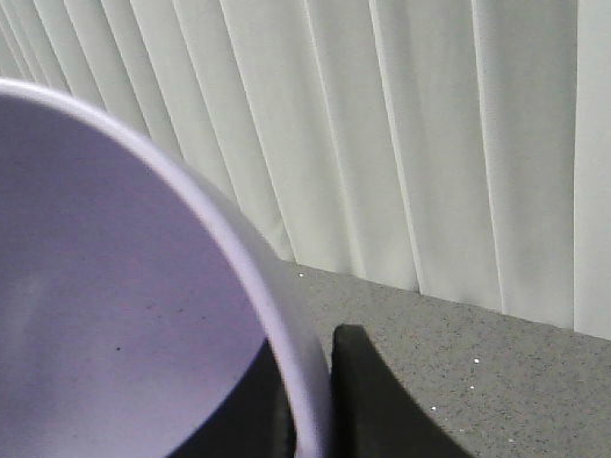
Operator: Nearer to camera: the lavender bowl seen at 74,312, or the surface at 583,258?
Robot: lavender bowl seen at 74,312
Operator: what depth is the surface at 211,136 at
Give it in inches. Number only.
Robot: 41.8
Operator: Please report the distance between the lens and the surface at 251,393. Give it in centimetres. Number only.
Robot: 8.9
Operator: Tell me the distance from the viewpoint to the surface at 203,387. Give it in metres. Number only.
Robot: 0.167
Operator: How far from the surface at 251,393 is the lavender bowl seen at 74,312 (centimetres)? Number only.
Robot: 10.9
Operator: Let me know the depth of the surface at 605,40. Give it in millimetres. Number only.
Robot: 554
